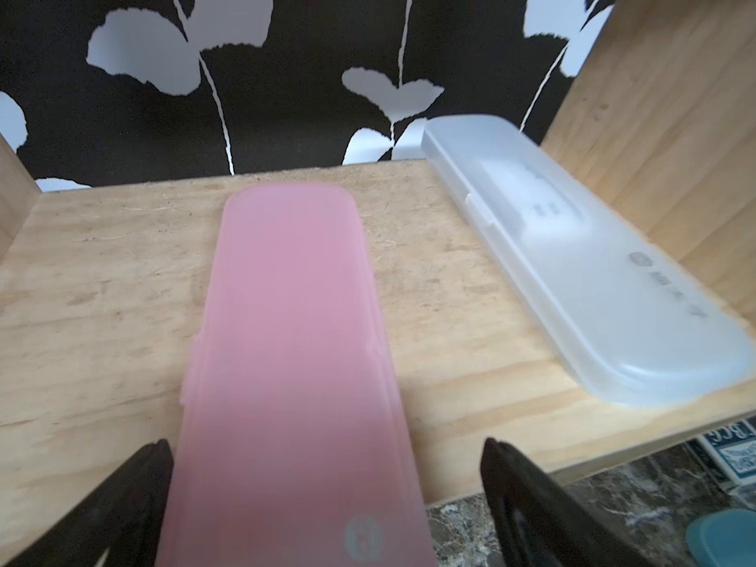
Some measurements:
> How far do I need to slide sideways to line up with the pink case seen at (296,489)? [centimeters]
1.0 cm left.
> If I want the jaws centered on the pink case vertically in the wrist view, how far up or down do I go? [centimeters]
0.5 cm down.
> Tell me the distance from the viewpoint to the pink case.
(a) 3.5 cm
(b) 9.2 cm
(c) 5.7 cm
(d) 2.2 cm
b
